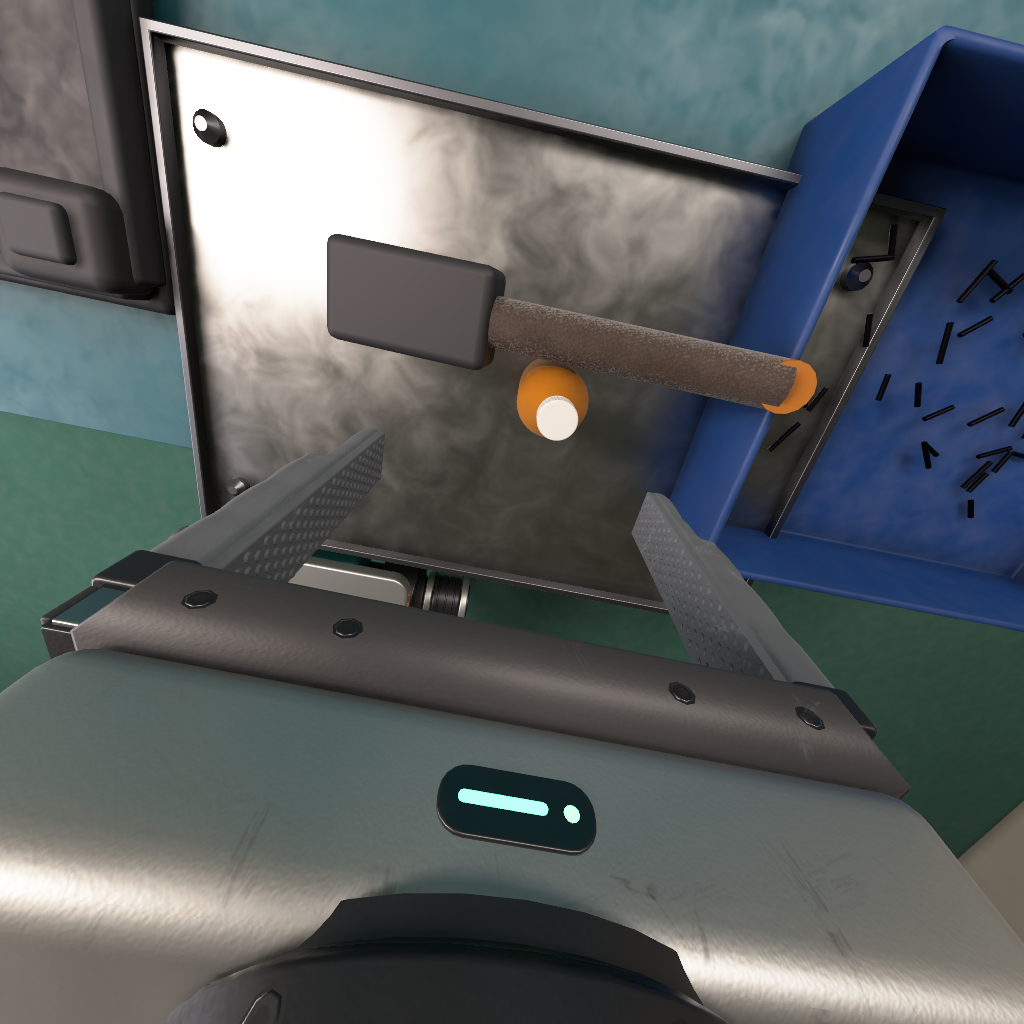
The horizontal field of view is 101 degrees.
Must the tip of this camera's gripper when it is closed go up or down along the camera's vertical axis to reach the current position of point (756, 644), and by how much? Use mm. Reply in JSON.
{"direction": "down", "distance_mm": 49}

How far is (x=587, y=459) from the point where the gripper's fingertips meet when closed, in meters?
0.374

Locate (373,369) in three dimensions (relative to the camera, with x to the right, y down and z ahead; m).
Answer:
(-0.173, -0.178, 0.527)

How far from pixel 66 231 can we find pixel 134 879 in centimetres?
61.8

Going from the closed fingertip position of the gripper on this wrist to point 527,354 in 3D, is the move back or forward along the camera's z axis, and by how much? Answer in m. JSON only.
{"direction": "forward", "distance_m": 0.192}

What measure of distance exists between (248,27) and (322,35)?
7.4cm

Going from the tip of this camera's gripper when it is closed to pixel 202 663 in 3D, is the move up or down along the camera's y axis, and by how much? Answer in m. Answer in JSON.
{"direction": "down", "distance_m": 0.035}

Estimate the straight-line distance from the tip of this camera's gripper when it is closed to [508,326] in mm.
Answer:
231

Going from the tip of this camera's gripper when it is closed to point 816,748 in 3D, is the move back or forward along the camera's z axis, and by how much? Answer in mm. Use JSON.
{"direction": "back", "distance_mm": 138}

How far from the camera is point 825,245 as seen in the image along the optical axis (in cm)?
36.2

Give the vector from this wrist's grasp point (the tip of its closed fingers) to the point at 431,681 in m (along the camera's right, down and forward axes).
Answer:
(-0.013, 0.039, -0.144)

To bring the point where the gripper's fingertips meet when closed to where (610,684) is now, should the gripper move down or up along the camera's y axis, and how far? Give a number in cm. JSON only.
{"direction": "down", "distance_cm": 4.3}

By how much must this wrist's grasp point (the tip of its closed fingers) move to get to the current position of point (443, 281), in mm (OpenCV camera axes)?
(-61, -190, 164)

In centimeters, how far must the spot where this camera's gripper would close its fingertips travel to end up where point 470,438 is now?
36.5

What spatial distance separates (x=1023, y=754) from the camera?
5.875 ft

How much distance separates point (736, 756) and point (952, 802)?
3.021 metres

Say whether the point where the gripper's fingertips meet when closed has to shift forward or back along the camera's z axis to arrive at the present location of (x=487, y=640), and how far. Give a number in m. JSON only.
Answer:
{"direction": "back", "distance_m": 0.133}

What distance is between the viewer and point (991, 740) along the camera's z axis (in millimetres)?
1764

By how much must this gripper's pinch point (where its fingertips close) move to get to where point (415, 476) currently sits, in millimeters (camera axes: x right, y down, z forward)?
(-134, -36, 375)

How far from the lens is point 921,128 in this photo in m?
0.387
